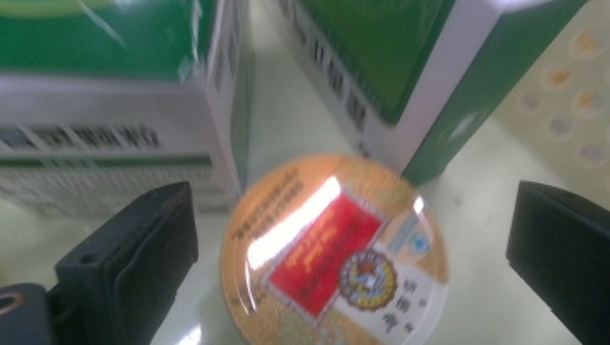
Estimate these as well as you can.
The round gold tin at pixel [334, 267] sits 0.108 metres from the camera.
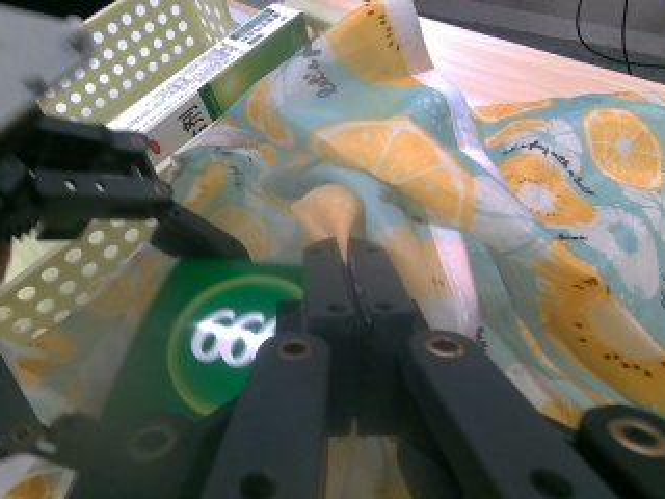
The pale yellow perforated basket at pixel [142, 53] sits 0.398 metres from the camera.
